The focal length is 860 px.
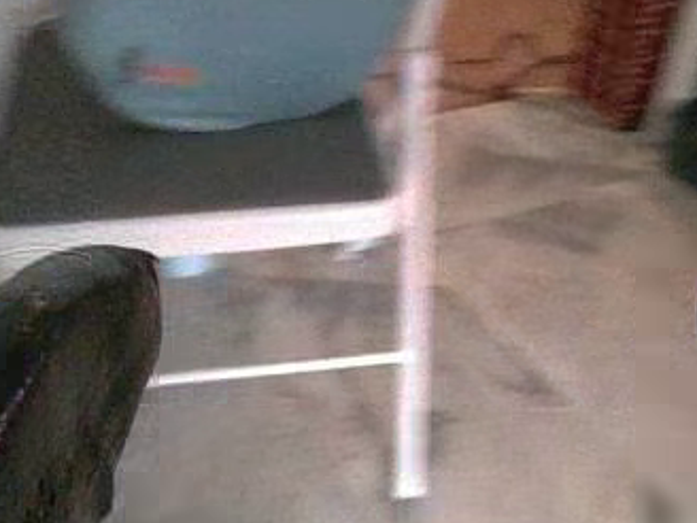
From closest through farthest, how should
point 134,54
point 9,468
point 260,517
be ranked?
point 9,468 < point 134,54 < point 260,517

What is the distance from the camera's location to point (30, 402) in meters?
0.068

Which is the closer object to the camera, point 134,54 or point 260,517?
point 134,54

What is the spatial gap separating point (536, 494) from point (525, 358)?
207 mm

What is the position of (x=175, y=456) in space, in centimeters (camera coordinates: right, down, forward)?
(-19.7, 22.1, 100.1)

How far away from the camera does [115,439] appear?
0.302 feet

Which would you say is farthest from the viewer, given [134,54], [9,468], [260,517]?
[260,517]

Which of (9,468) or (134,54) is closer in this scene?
(9,468)

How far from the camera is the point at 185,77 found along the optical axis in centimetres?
74.6

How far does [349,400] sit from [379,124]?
383 millimetres

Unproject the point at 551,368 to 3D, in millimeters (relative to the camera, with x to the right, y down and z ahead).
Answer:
(263, 137, 1117)

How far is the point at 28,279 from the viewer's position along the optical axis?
0.270 ft

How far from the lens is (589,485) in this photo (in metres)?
0.984

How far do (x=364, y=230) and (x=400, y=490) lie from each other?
0.335 meters

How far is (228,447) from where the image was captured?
101.3 centimetres

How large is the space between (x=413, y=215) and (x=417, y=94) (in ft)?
0.365

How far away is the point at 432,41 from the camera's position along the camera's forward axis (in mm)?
751

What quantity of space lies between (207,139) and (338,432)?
405 millimetres

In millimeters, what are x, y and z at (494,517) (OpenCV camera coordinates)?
(160, 279, 952)

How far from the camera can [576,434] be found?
103.7cm

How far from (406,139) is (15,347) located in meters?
0.725

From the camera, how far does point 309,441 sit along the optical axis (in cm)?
102.3
